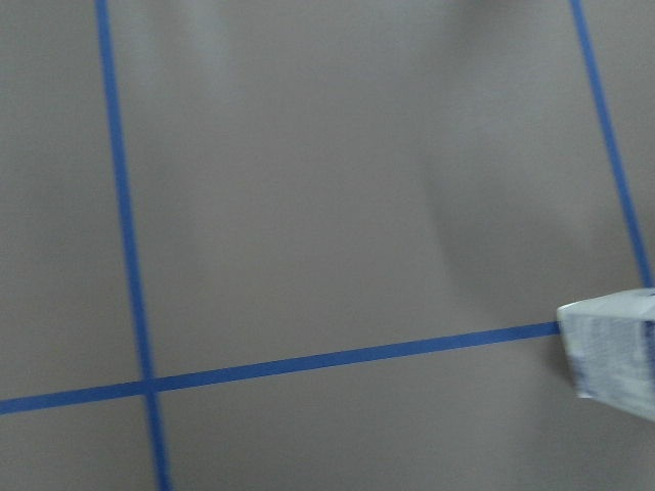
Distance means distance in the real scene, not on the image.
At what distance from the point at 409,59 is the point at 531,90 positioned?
4.16 inches

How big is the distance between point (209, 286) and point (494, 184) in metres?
0.242

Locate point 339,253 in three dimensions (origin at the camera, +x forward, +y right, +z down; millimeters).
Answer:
(373, 9, 4)

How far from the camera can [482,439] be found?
366mm

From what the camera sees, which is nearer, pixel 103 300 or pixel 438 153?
pixel 103 300

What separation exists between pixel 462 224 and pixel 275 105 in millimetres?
177

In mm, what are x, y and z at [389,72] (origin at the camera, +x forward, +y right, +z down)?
(392, 50, -145)

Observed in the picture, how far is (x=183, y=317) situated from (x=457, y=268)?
0.710ft

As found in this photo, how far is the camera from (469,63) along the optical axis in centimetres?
39.7

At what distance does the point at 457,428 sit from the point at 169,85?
35.1cm

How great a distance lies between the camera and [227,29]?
1.268 feet

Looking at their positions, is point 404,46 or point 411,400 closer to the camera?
point 411,400

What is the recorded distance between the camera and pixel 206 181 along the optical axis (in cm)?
37.2

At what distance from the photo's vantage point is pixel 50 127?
1.210 feet

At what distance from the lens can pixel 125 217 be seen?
0.366 meters

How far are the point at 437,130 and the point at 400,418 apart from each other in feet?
0.757

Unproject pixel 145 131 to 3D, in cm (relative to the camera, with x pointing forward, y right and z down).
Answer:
(37.3, -14.3, -9.2)

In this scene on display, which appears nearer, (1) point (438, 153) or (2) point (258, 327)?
(2) point (258, 327)

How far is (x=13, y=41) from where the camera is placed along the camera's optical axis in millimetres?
373

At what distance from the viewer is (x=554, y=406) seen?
1.219 feet

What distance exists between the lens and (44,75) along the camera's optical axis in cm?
37.2
